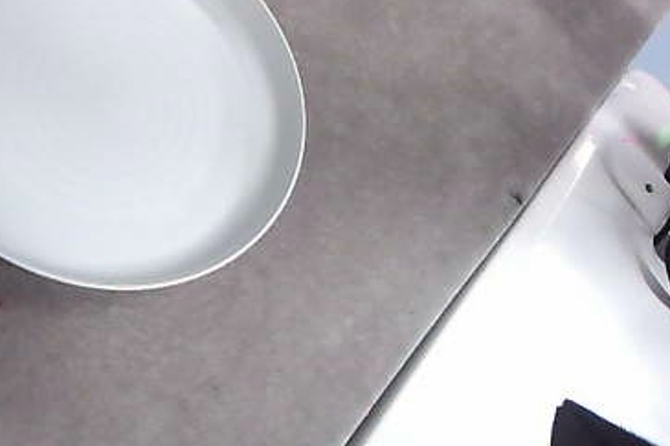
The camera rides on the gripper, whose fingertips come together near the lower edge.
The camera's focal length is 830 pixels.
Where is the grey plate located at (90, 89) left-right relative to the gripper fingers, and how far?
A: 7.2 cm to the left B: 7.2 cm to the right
A
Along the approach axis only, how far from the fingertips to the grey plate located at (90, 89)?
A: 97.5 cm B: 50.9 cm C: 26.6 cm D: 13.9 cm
C
